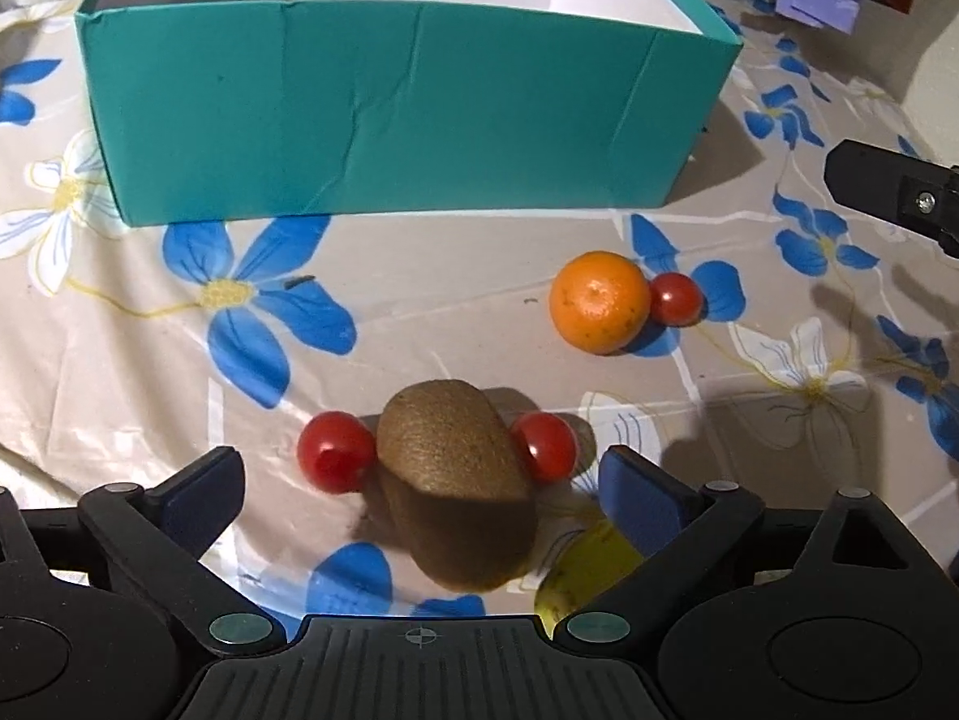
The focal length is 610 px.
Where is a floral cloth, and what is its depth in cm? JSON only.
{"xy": [336, 296], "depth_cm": 25.2}
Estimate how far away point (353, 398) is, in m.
0.224
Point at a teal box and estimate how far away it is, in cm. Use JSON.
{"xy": [402, 126], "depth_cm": 24.3}
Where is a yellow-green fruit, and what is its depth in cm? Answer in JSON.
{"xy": [582, 570], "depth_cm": 15.1}
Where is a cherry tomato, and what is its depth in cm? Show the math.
Location: (676, 299)
Edge pixels: (676, 272), (679, 328)
Size in pixels = √((679 − 676)² + (328 − 272)²) = 56 px
True size ≈ 2.5 cm
Distance = focal length × true size / size in pixels = 610 × 2.5 / 56 = 27.2 cm
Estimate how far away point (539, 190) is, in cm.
29.1
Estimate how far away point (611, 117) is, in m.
0.259
